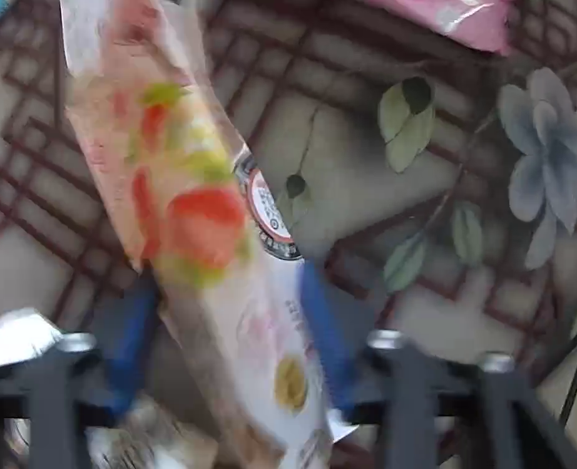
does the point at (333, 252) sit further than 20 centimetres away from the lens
nope

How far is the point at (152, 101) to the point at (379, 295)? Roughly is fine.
approx. 11 centimetres

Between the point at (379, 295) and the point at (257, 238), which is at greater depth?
the point at (379, 295)

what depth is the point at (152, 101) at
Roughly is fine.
approx. 9 centimetres

